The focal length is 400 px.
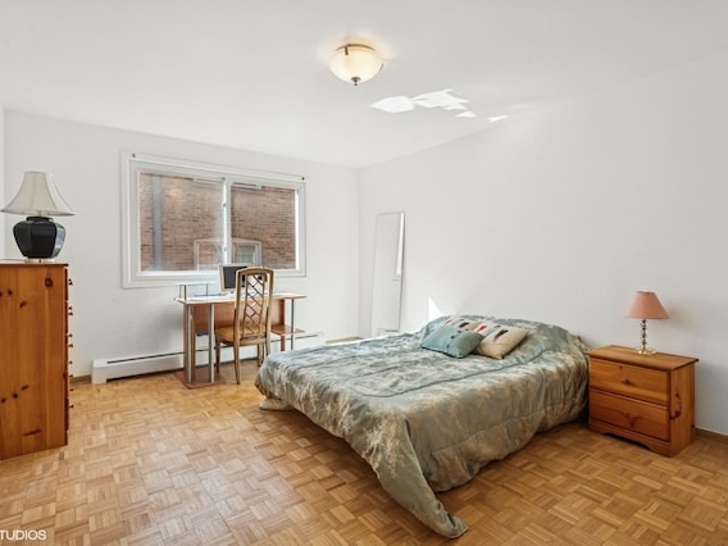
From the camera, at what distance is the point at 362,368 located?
9.00ft

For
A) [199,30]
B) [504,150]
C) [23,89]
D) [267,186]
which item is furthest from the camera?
[267,186]

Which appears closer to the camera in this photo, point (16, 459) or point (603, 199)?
point (16, 459)

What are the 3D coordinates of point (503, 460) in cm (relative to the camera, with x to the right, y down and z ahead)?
(81, 110, 239)

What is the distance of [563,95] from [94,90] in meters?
3.60

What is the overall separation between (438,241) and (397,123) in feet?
4.45

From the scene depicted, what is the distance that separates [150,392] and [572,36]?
4080 millimetres

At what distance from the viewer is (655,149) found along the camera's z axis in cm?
287

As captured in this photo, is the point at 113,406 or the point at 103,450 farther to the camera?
the point at 113,406

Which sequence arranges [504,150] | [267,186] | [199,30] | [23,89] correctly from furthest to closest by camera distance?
1. [267,186]
2. [504,150]
3. [23,89]
4. [199,30]

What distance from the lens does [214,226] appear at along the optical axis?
4.56 meters

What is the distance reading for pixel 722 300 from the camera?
2.60 meters

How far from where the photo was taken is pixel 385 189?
523 cm

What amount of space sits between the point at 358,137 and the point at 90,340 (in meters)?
3.32

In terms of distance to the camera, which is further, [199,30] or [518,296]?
[518,296]

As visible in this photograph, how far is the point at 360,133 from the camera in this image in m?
4.09

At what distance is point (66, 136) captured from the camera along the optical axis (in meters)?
3.63

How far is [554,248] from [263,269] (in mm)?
2653

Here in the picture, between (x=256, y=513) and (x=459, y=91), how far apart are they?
305 cm

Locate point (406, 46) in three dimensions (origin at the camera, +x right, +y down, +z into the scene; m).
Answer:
(0.26, -1.36, 2.43)

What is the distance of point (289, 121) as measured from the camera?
371cm

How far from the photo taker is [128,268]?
3.96 metres

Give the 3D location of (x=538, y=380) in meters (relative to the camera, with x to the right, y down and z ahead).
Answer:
(1.14, 0.70, 2.66)
